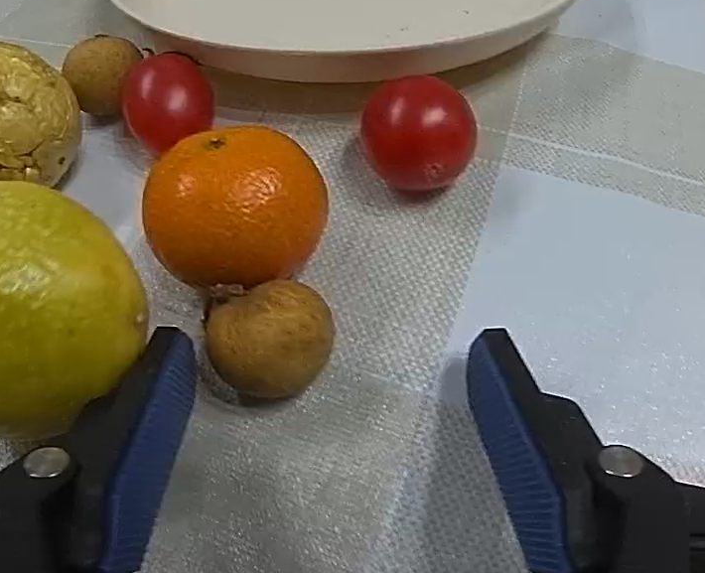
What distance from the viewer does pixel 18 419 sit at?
0.090 metres

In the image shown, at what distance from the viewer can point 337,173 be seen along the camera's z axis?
0.550 feet

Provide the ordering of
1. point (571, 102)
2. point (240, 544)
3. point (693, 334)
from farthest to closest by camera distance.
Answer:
point (571, 102), point (693, 334), point (240, 544)

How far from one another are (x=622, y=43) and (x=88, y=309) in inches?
8.00

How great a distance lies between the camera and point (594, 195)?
161 mm

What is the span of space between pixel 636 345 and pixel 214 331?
0.097m

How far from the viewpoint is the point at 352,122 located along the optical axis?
0.586 ft

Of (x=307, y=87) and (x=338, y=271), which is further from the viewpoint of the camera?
(x=307, y=87)

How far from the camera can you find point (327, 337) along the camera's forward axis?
12.2 centimetres

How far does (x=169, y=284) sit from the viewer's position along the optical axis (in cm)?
14.8

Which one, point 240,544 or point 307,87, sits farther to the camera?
point 307,87

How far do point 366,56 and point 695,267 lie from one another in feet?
0.351

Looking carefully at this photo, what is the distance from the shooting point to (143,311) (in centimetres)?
10.3

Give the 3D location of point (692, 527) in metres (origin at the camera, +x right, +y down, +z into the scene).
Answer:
(0.046, 0.035, 0.070)

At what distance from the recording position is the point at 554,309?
0.142 meters

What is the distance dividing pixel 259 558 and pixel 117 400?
4.6 centimetres

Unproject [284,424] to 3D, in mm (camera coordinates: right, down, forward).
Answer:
(-14, 30, 129)
